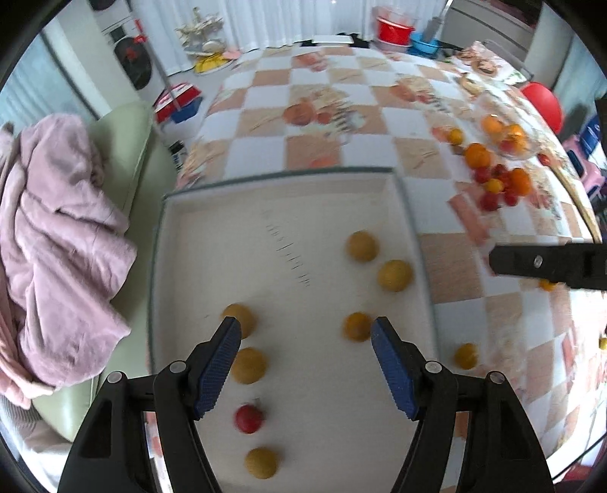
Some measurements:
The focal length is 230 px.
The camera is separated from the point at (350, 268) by 186 mm.
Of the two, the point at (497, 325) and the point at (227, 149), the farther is the point at (227, 149).
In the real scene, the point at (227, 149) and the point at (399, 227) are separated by 206 mm, point to point.
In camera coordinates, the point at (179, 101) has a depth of 999 mm.
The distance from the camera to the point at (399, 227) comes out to 186 mm.
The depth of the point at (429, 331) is 144 mm.
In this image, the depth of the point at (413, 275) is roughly 169 mm.
